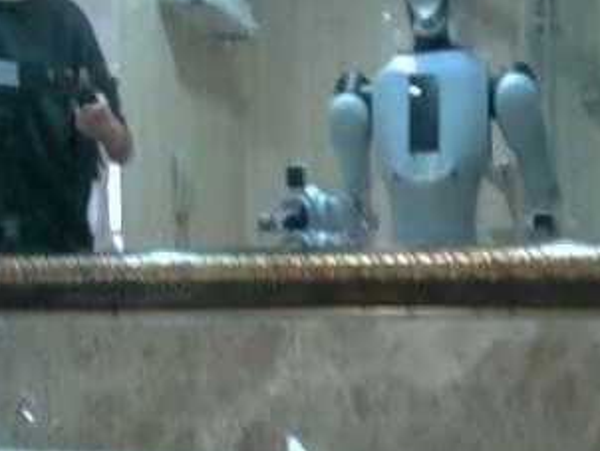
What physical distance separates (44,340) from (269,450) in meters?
0.29

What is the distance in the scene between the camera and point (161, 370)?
773 mm

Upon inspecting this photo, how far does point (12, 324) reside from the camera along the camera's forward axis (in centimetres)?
84.3

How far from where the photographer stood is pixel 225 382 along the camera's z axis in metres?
0.74

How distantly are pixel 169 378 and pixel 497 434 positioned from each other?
372 mm

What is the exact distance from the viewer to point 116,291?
2.578ft

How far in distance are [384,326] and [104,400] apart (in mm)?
340

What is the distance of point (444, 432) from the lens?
655 millimetres

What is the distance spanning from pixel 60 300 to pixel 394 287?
398 mm

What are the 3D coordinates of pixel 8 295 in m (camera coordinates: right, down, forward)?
(-0.332, 0.064, 0.837)

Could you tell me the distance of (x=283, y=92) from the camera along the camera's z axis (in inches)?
105.91

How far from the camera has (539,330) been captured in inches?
24.40

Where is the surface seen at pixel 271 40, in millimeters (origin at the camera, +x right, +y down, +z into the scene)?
(-99, -548, 2708)

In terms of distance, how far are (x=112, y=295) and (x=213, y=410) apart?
15.3 cm

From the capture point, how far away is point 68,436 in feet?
2.67

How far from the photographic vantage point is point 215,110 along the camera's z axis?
2716mm

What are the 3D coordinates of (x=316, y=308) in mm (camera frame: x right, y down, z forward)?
(20, 68, 708)

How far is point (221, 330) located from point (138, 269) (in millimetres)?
102
